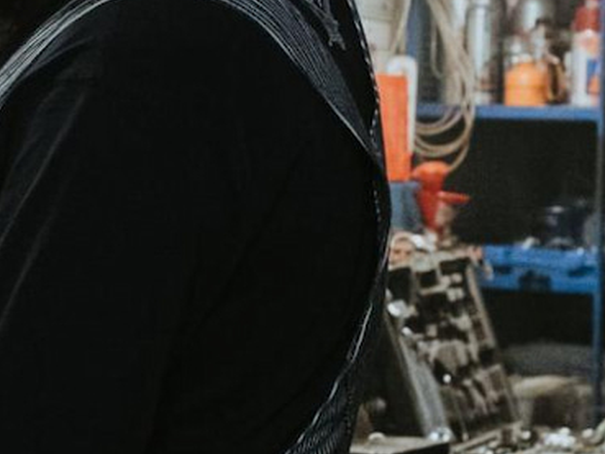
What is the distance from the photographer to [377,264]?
1473mm

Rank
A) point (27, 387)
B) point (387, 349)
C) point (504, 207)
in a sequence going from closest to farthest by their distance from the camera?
1. point (27, 387)
2. point (387, 349)
3. point (504, 207)

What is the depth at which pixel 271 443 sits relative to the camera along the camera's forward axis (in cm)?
142

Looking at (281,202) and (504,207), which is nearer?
(281,202)

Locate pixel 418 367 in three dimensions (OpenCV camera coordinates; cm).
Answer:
(22, 27, 433)

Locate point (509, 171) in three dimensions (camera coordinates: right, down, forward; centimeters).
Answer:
(53, -14, 577)

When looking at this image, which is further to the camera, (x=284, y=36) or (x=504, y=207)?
(x=504, y=207)

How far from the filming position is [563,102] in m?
5.56

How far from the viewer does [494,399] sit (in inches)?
188

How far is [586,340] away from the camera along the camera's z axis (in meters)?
5.83

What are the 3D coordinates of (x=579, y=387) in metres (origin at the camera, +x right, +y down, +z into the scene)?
(0.64, 0.38, 5.24)

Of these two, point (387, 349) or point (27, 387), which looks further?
point (387, 349)

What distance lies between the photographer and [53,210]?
1.24m

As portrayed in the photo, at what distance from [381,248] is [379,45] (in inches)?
150

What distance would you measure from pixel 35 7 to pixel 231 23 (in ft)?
0.59

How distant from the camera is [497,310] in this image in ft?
19.2

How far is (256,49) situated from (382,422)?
2877mm

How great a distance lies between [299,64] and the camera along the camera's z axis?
138 centimetres

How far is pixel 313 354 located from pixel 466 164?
4.25m

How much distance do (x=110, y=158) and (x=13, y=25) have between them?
31cm

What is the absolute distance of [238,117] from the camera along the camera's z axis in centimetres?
131

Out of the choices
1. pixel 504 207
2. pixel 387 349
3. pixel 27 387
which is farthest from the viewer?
pixel 504 207

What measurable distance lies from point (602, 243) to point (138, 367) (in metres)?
4.27
